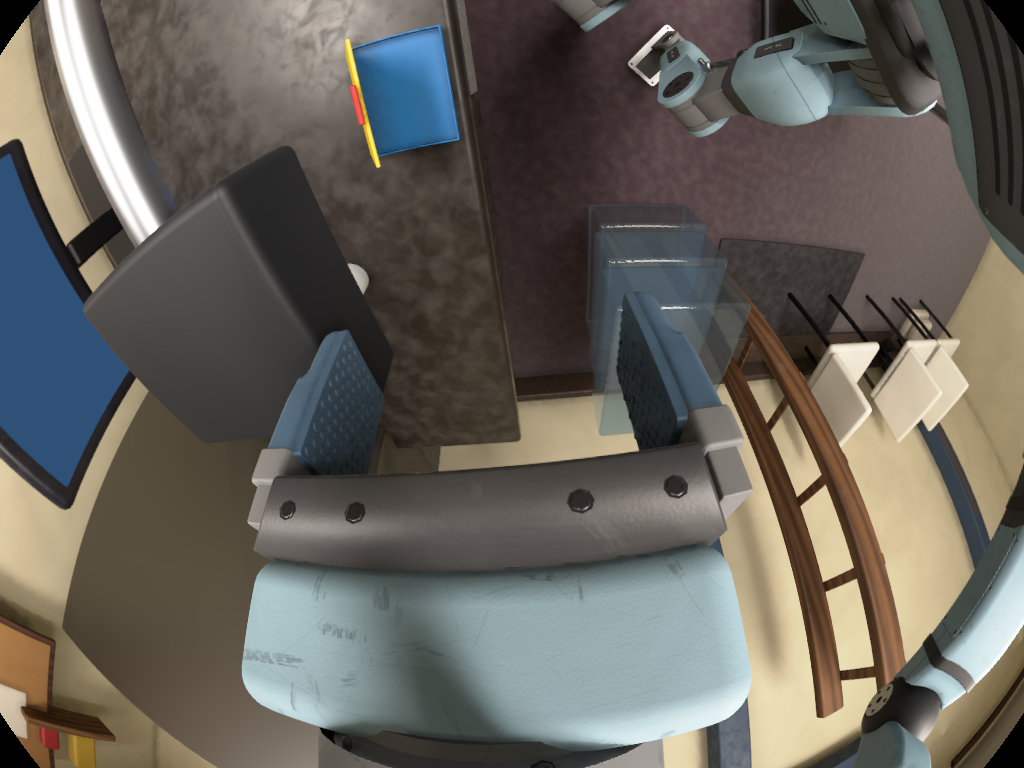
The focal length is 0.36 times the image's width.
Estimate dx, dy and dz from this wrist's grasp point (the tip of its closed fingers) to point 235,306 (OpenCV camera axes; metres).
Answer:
(-0.089, -0.015, -0.029)

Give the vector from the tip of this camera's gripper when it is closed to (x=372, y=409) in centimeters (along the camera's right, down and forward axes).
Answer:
(-4.5, 2.2, 0.3)

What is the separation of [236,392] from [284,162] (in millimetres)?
102

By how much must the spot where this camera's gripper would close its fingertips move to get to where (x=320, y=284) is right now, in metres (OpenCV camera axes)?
(-0.064, -0.026, -0.008)

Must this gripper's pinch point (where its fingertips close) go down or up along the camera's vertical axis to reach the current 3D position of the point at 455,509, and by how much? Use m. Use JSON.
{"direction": "down", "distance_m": 0.035}

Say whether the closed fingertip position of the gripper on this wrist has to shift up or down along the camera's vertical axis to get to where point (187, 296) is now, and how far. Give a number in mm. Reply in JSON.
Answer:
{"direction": "up", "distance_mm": 20}

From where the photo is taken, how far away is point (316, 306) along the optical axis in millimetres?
120

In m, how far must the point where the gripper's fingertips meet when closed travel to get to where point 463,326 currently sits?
0.605

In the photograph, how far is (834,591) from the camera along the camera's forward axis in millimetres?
1007

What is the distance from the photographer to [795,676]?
0.825 m

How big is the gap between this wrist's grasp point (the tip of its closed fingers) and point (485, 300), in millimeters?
563

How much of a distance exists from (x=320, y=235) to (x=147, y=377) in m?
0.130

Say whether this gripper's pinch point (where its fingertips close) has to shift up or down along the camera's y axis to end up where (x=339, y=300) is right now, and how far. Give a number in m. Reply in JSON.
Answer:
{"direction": "up", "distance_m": 0.022}

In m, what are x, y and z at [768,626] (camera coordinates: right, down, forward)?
(1.056, 0.999, 1.013)

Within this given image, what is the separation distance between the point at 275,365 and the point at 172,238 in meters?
0.065

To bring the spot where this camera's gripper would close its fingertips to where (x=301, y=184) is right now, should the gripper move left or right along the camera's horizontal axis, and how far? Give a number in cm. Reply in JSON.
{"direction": "left", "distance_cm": 7.1}

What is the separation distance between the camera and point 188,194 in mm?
432

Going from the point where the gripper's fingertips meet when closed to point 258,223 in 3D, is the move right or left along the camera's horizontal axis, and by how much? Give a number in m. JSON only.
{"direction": "left", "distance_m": 0.071}

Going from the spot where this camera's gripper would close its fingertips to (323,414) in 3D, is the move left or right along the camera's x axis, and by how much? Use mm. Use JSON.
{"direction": "left", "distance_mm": 47}

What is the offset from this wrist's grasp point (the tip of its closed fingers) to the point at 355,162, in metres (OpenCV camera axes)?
(-0.233, -0.330, 0.328)
